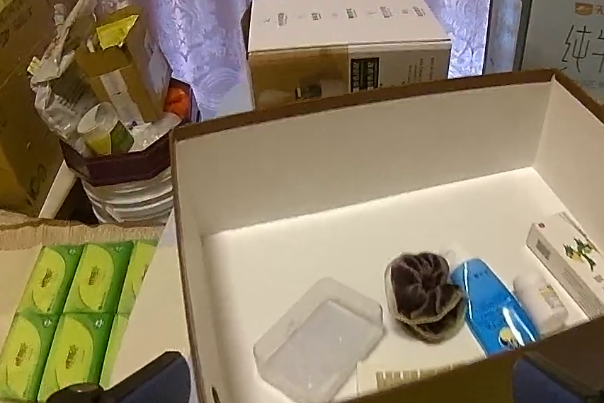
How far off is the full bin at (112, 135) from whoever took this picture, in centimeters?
90.5 centimeters
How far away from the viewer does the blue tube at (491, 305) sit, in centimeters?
38.2 centimeters
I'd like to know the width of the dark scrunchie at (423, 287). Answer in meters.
0.052 meters
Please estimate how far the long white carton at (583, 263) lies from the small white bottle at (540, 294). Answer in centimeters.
5.3 centimeters
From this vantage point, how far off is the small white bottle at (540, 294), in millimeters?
378 millimeters
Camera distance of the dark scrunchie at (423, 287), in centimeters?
37.7 centimeters
